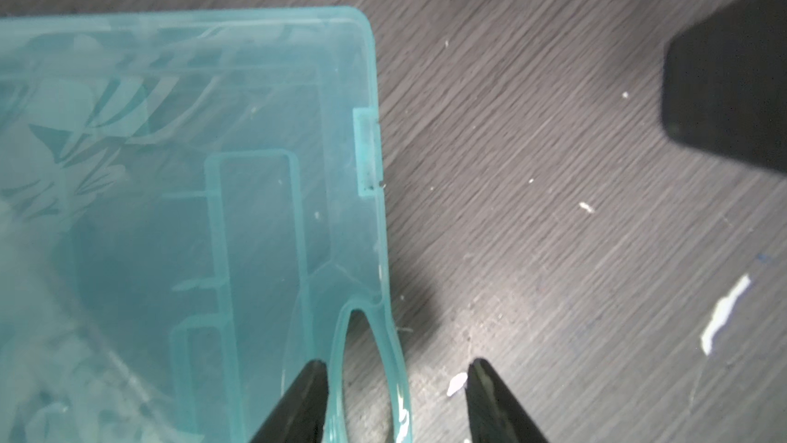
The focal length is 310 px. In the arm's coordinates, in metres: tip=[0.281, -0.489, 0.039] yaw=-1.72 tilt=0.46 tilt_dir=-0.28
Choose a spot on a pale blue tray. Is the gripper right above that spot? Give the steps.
Pale blue tray: at (163, 237)
Where the gripper would land: (385, 351)
Gap right in the image ≈ -0.076 m
Gap up in the image ≈ 0.039 m
Image right, in the arm's axes = (cos(yaw), sin(yaw)) = (cos(-1.72), sin(-1.72)) = (-0.149, -0.989)
Image up, in the arm's axes = (-sin(yaw), cos(yaw)) = (0.989, -0.149)
Move = gap right · image right + gap up · image up = -0.076 · (-0.149, -0.989) + 0.039 · (0.989, -0.149) = (0.050, 0.069) m
Goal = tip + move = (0.281, -0.489) + (0.050, 0.069) = (0.331, -0.420) m
Distance to move = √(0.050² + 0.069²) = 0.085 m
Lined up (within 0.02 m)? 0.085 ≥ 0.02, so no
